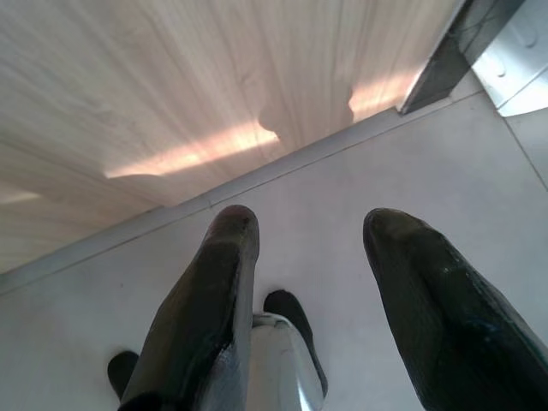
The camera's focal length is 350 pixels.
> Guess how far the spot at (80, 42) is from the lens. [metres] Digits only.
0.236
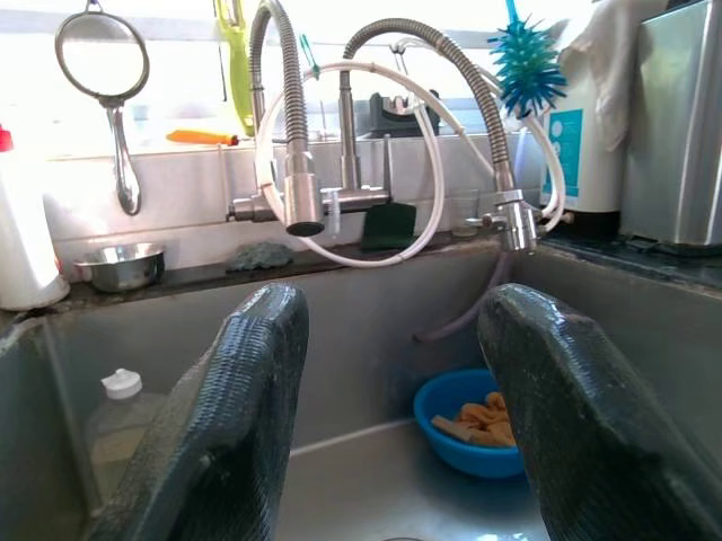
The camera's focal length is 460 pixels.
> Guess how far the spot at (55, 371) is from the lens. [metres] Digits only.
0.408
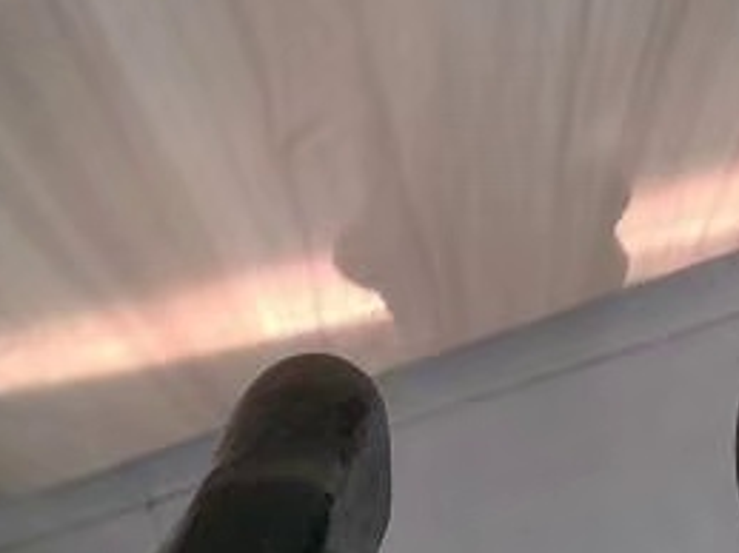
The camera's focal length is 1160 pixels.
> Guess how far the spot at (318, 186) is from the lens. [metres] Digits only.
0.434
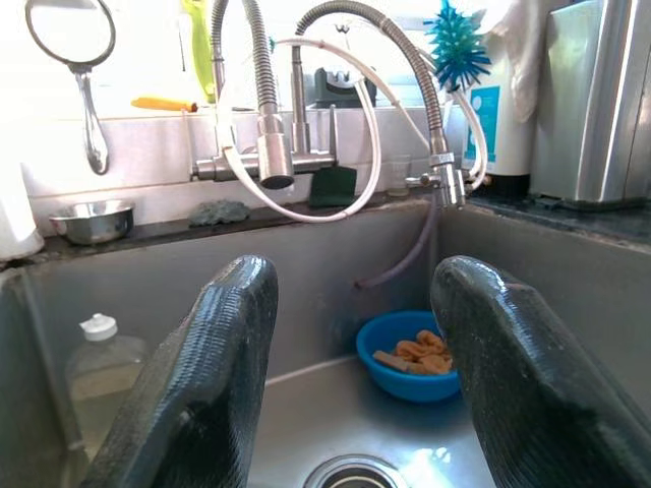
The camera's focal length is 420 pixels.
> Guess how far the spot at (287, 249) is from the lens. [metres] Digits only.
0.518
